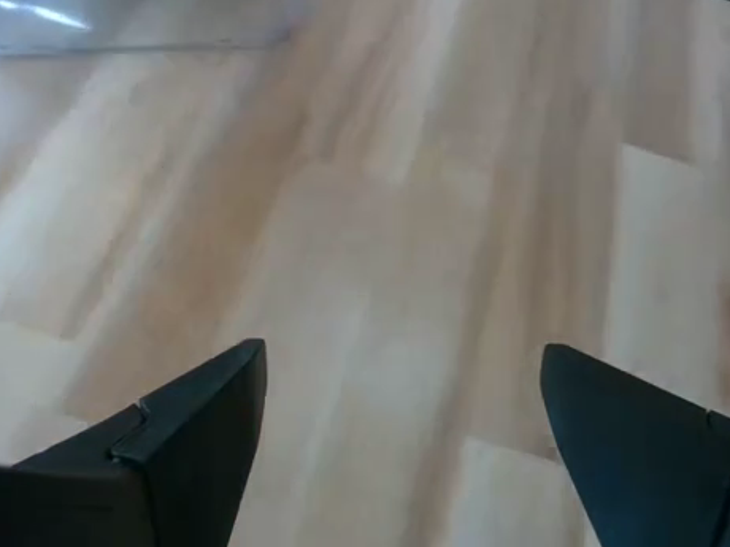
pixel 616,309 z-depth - 195 mm
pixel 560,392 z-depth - 98 mm
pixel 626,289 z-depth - 199 mm
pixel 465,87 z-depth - 233 mm
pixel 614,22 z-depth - 264 mm
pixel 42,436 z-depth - 156 mm
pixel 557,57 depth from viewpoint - 248 mm
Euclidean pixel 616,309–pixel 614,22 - 162 mm
